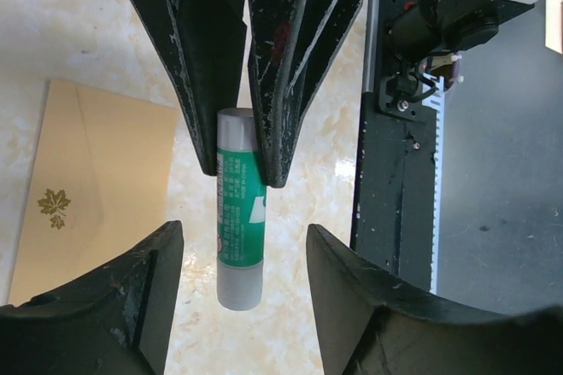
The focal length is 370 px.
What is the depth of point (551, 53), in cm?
59.9
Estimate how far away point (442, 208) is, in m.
0.47
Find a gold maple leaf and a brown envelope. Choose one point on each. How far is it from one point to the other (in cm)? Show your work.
Gold maple leaf: pixel (54, 207), depth ≈ 30.0 cm
Brown envelope: pixel (87, 186), depth ≈ 31.2 cm
Gap across the image ≈ 2.8 cm
Depth gap = 31.2 - 30.0 = 1.2 cm
Total distance = √(gap across the image² + depth gap²) = √(2.8² + 1.2²) = 3.0 cm
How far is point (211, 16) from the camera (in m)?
0.11
